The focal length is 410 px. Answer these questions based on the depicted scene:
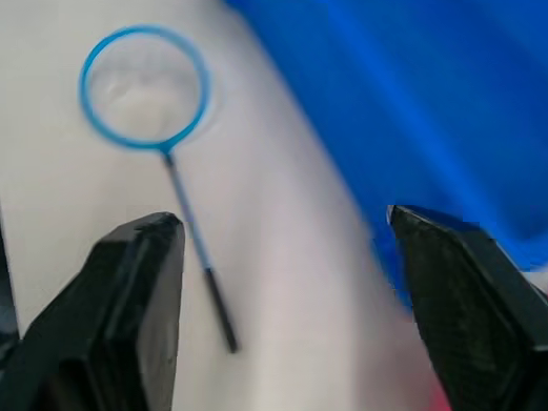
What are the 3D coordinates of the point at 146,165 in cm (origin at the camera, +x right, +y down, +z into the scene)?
(-8.0, -2.5, 25.4)

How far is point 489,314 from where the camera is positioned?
63mm

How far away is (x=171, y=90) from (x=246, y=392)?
0.644 feet

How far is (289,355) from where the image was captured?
22.3cm

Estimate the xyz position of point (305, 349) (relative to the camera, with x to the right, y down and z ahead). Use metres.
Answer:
(0.017, 0.078, 0.225)

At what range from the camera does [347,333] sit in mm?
233

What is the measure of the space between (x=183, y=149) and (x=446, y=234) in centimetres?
21.2

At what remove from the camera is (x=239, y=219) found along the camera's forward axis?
24.9 centimetres

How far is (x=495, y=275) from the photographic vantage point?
0.213ft

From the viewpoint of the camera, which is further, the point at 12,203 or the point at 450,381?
the point at 12,203

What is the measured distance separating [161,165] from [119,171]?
2.6 centimetres

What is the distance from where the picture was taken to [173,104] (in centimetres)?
27.6

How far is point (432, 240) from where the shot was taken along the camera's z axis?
7.9 centimetres

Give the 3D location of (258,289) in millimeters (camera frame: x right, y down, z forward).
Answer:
(-9, 47, 234)

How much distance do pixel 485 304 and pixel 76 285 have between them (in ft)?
0.206

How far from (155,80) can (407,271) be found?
0.242 m

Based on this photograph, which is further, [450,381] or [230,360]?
[230,360]

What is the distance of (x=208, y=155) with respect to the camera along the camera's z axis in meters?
0.264

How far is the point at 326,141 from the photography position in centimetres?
26.7

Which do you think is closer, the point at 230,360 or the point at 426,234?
the point at 426,234

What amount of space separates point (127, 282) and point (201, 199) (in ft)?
0.623
